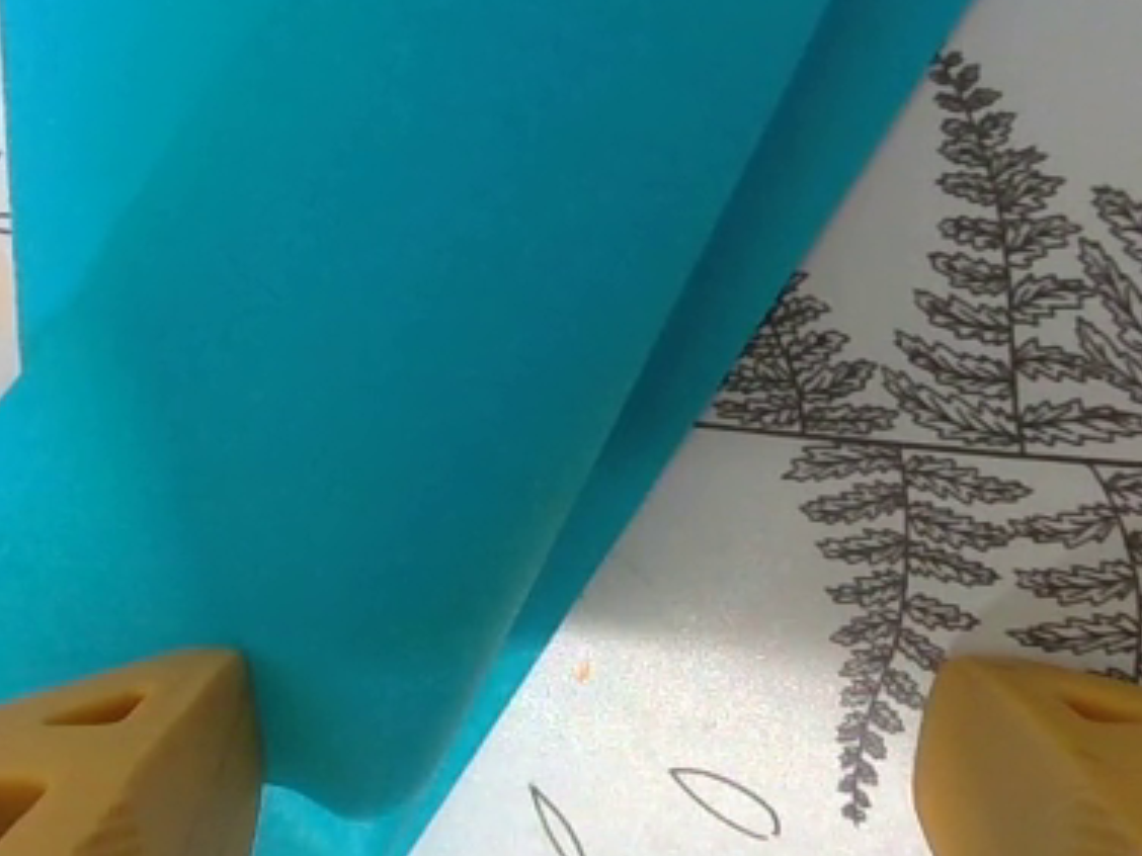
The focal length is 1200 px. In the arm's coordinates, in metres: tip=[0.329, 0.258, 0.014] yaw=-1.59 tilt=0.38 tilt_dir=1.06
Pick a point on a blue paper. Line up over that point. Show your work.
Blue paper: at (384, 180)
Where the gripper would land: (628, 665)
Offset right in the image: about -0.015 m
Offset up in the image: about 0.042 m
Image right, in the arm's axes = (cos(yaw), sin(yaw)) = (cos(-1.59), sin(-1.59)) = (-0.019, -1.000)
Image up, in the arm's axes = (-sin(yaw), cos(yaw)) = (1.000, -0.019)
Move = offset right * image right + offset up * image up = -0.015 * (-0.019, -1.000) + 0.042 * (1.000, -0.019) = (0.042, 0.014) m
Target = tip + move = (0.329, 0.258) + (0.042, 0.014) = (0.371, 0.272) m
Distance to move = sqrt(0.042^2 + 0.014^2) = 0.044 m
Lined up to begin with (within 0.02 m)? 0.044 >= 0.02, so no
